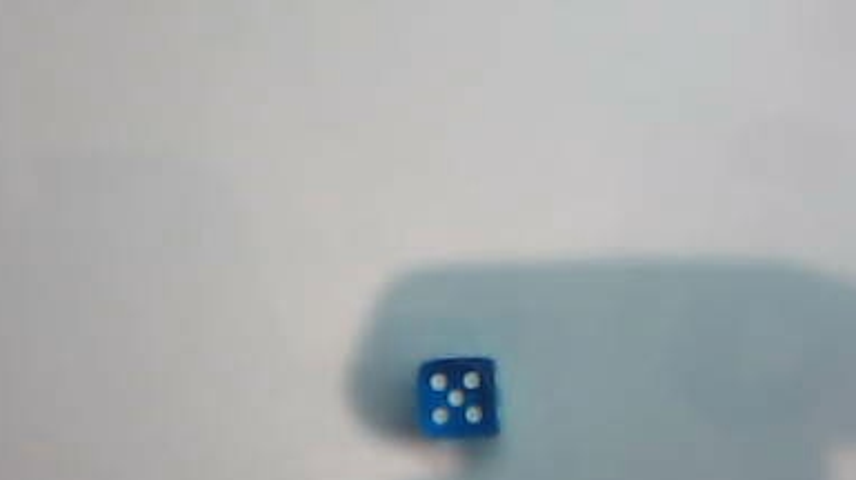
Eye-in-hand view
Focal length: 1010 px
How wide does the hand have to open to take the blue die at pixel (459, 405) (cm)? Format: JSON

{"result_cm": 1.1}

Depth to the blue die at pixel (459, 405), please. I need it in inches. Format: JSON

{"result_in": 5.8}

